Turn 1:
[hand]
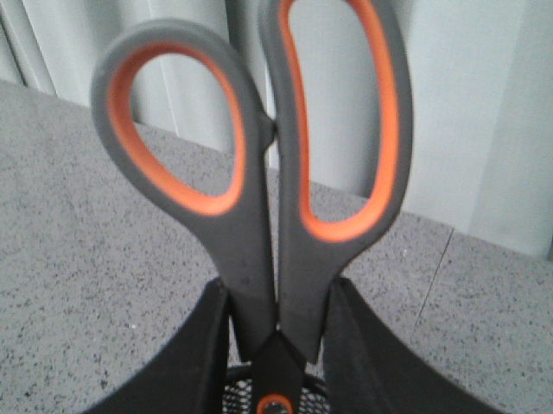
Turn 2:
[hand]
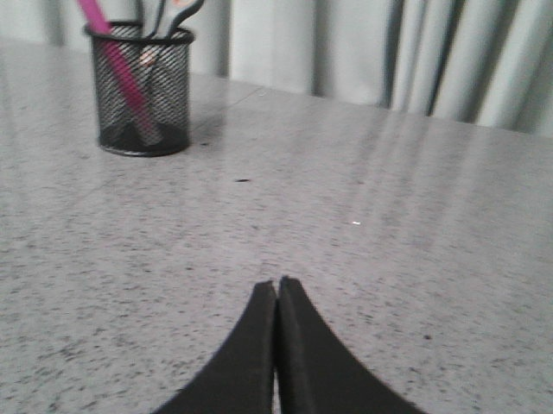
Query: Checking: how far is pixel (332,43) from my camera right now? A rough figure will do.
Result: 614 millimeters
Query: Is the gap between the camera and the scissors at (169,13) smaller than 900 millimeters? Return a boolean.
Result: true
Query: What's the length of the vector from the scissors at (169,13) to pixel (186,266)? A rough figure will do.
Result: 243 millimeters
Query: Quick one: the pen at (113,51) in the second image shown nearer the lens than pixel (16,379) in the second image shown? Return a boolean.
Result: false
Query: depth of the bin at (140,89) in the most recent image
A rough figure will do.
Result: 351 millimeters
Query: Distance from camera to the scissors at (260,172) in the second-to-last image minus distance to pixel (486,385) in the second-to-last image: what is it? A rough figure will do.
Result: -136 millimeters
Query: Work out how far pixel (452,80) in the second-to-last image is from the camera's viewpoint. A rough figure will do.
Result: 287 millimeters
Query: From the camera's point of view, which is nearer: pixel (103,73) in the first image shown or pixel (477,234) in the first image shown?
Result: pixel (103,73) in the first image shown
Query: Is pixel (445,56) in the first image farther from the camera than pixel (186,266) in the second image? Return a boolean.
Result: true
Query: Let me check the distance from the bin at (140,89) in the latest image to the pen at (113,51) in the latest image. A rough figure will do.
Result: 34 millimeters
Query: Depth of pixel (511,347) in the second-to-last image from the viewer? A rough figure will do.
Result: 258 millimeters
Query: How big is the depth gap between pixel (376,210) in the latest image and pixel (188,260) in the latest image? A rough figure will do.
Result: 79 millimeters
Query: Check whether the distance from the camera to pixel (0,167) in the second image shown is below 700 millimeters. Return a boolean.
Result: true
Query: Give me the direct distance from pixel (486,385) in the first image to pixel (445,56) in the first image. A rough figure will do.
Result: 205 millimeters
